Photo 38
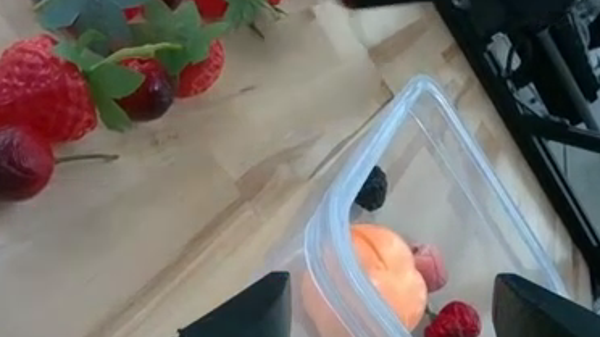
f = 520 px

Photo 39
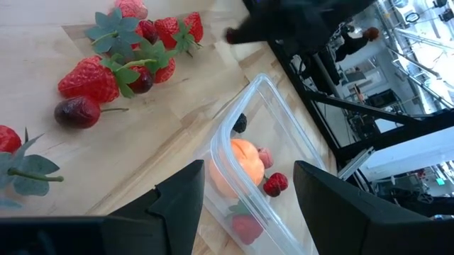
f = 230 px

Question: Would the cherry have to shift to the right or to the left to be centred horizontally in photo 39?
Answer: right

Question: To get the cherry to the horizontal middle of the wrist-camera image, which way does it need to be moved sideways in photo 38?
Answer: right

